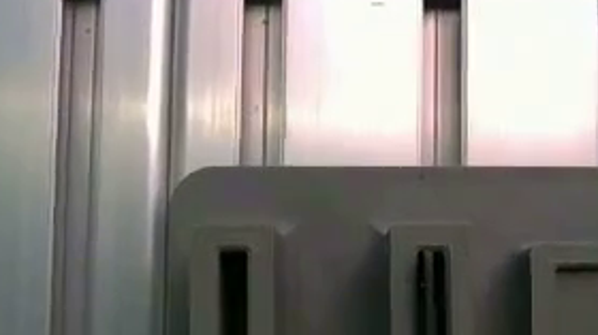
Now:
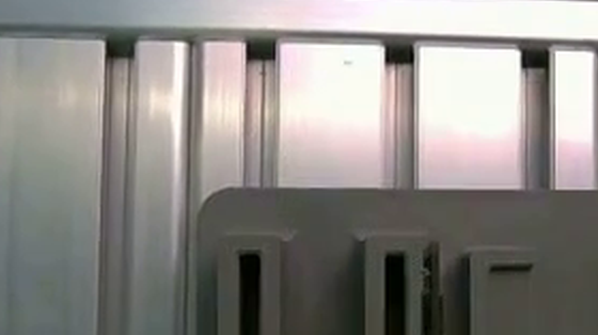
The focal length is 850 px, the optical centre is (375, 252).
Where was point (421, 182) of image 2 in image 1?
[470, 159]
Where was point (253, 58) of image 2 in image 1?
[253, 2]
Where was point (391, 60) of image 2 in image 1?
[432, 4]
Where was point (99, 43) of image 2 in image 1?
out of view
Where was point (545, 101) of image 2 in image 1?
out of view
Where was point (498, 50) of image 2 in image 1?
out of view
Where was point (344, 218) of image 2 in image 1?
[371, 205]
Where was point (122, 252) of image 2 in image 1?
[83, 250]
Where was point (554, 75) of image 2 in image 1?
out of view
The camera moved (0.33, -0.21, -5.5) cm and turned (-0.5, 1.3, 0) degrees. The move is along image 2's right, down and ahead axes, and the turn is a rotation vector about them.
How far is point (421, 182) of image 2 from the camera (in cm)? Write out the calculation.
Same point in image 1: (470, 159)
Lens distortion: small
Corrected for the turn = (470, 159) rotated by (0.5, -1.3, 0) degrees = (451, 152)
Shift in x = 451 - 421 = 30 px
Pixels from centre = 451 - 375 = 76 px
Depth = (focal length · move right - pixels from centre · move ahead) / shift = (850 · 0.33 - 76 · (-5.5)) / 30 = (280.5 - (-418)) / 30 = 698.5 / 30 = 23.3 cm
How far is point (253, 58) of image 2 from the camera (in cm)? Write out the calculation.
Same point in image 1: (253, 2)
Lens distortion: small
Corrected for the turn = (253, 2) rotated by (0.5, -1.3, 0) degrees = (233, -7)
Shift in y = -7 - 58 = -65 px
Pixels from centre = -7 - 252 = -259 px
Depth = (focal length · move down - pixels from centre · move ahead) / shift = (850 · (-0.21) - (-259) · (-5.5)) / (-65) = (-178.5 - 1424.5) / (-65) = -1603 / (-65) = 24.7 cm
